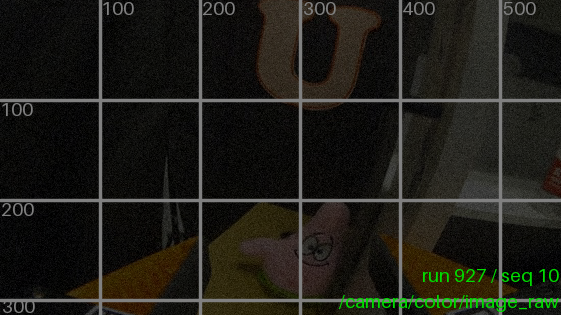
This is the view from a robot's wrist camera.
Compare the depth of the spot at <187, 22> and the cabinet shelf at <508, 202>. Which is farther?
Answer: the spot at <187, 22>
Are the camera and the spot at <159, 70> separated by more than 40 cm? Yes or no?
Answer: yes
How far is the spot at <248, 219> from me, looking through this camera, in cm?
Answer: 84.7 cm
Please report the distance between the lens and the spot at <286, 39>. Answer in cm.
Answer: 79.0 cm
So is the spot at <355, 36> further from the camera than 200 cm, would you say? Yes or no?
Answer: no
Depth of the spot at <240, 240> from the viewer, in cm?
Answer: 75.7 cm
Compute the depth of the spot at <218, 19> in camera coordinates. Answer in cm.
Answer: 83.0 cm
